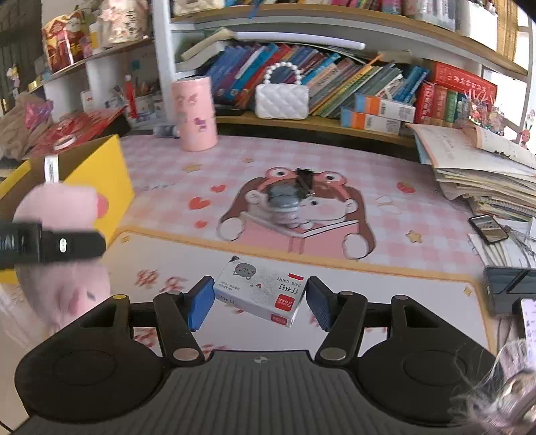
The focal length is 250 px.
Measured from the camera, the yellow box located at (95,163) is two hundred eighty-four millimetres away.
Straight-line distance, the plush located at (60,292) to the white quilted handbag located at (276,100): five hundred seventy-one millimetres.
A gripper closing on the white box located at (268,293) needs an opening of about twenty-six millimetres.
